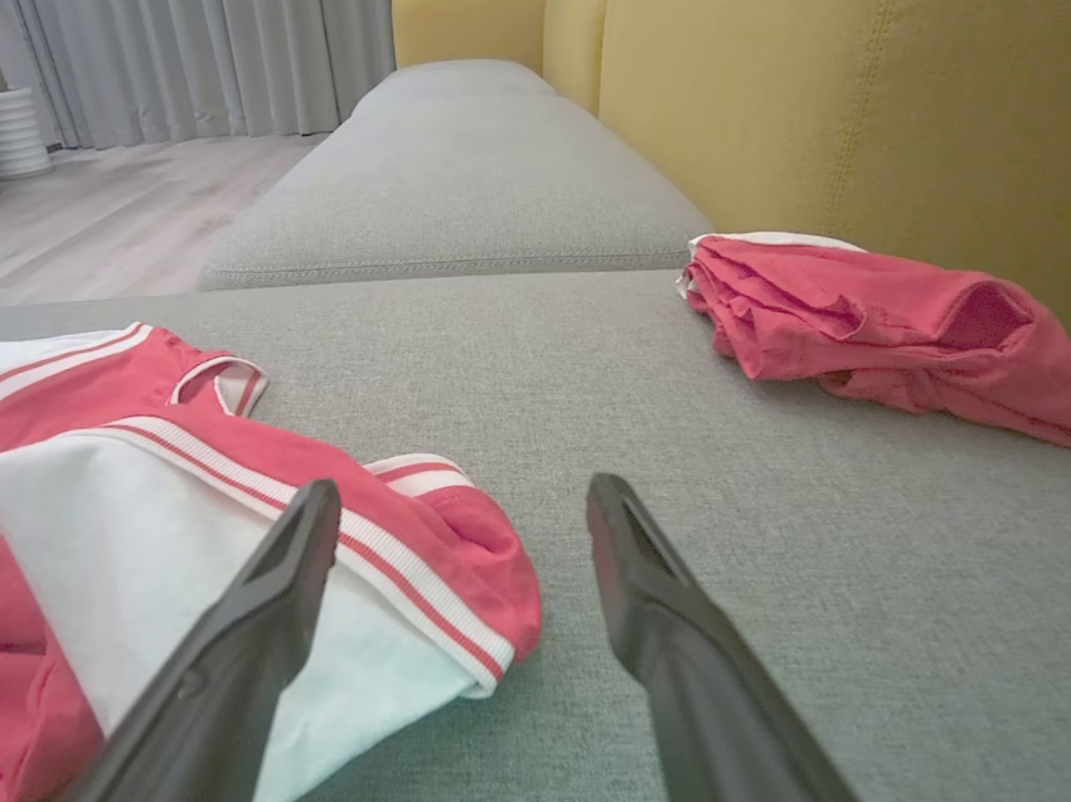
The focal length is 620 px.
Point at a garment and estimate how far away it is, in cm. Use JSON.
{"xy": [921, 338], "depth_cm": 24.4}
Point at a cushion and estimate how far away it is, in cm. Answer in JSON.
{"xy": [983, 583], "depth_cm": 19.3}
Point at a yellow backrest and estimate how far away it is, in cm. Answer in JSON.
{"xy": [915, 98], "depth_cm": 46.8}
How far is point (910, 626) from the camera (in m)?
0.182
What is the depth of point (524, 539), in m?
0.211
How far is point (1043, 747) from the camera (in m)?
0.154
